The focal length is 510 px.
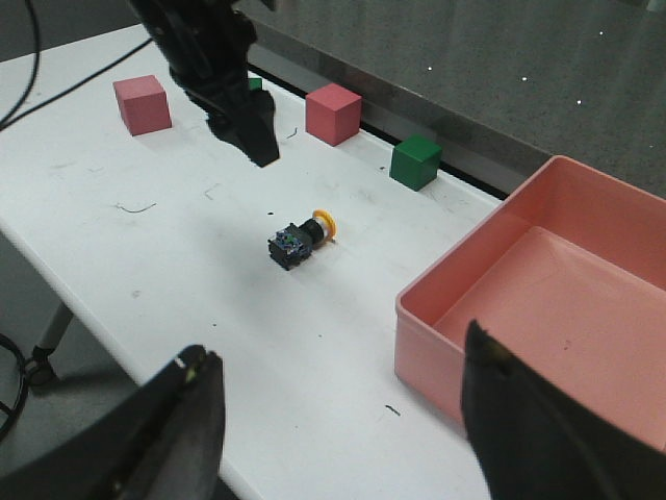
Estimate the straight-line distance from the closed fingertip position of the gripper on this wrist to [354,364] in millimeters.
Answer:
390

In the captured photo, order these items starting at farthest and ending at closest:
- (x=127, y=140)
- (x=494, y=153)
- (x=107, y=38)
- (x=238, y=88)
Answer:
1. (x=107, y=38)
2. (x=127, y=140)
3. (x=494, y=153)
4. (x=238, y=88)

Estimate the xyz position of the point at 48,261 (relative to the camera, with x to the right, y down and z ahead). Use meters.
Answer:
(-0.309, 0.027, 0.568)

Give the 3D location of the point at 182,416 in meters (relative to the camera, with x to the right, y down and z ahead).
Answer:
(-0.026, 0.031, 0.091)

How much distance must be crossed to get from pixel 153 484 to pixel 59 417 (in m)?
1.358

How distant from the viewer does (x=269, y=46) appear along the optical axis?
86.6 centimetres

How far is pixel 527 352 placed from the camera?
51.0 centimetres

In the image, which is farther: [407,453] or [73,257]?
[73,257]

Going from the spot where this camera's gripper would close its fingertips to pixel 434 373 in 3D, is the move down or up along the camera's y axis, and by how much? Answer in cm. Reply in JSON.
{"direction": "down", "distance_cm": 8.2}

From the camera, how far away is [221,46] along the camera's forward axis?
0.389 metres

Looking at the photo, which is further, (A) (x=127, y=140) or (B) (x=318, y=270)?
(A) (x=127, y=140)

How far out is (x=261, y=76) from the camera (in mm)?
915

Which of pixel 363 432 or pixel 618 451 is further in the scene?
pixel 363 432

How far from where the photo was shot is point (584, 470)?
65 millimetres

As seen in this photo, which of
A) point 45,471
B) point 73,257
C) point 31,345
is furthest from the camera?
point 31,345

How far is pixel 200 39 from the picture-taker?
37.7cm

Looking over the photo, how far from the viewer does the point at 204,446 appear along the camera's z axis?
102 mm

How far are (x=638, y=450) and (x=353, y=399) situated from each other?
0.417 meters

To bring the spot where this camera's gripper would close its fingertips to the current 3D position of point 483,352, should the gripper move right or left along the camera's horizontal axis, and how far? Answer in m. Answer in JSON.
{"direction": "right", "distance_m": 0.027}

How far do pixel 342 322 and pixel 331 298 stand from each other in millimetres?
34

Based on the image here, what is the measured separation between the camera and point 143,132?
0.758 meters

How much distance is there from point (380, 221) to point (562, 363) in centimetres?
26.1

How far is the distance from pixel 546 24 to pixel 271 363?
0.770m

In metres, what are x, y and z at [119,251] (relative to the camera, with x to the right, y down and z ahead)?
(-0.239, 0.016, 0.585)

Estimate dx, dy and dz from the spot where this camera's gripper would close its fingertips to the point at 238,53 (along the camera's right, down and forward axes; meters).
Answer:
(-0.073, -0.173, 0.279)

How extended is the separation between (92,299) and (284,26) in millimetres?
538

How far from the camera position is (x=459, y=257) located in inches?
19.29
